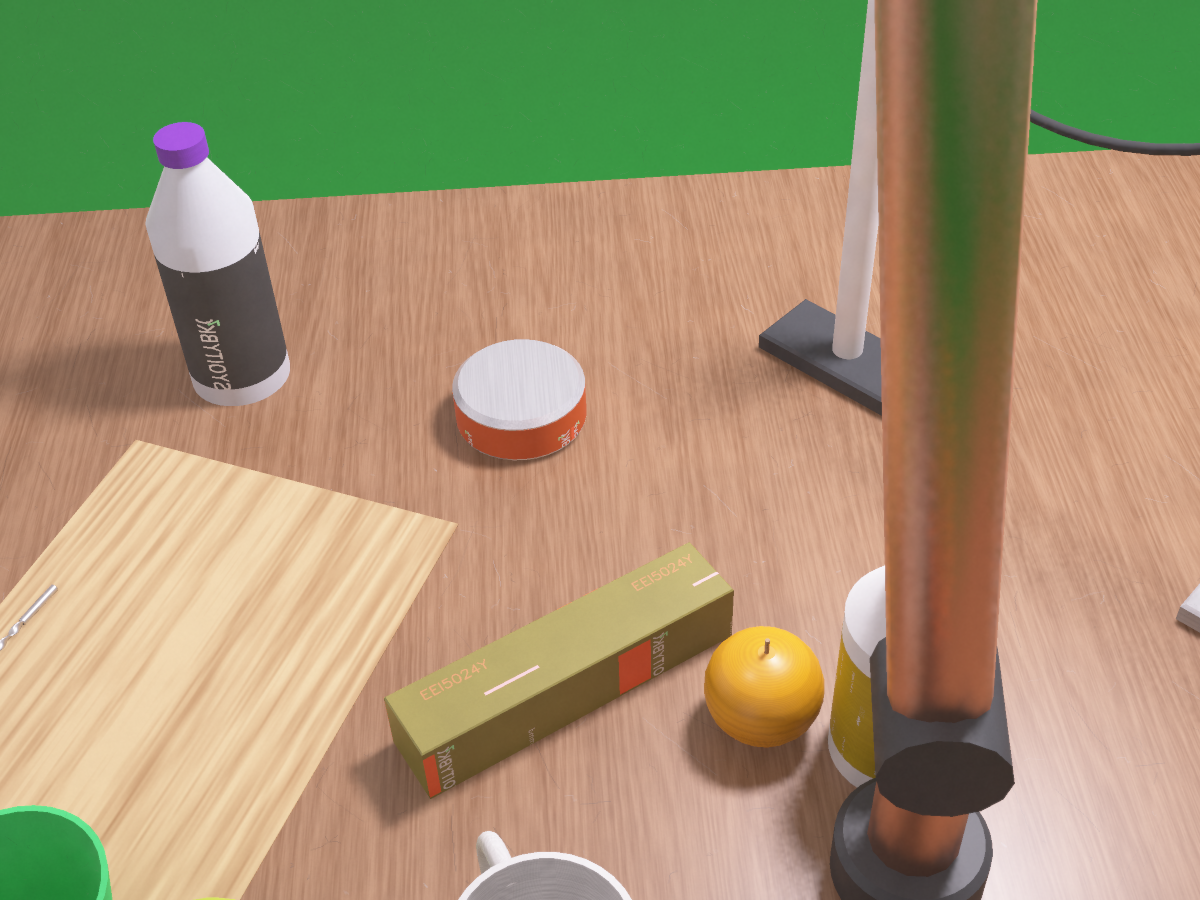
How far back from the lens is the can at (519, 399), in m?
The can at (519, 399) sits about 0.955 metres away.
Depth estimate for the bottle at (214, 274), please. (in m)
0.934 metres, roughly.
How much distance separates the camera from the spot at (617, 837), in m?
Estimated at 0.773 metres.
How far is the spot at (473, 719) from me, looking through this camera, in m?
I'd estimate 0.776 metres.
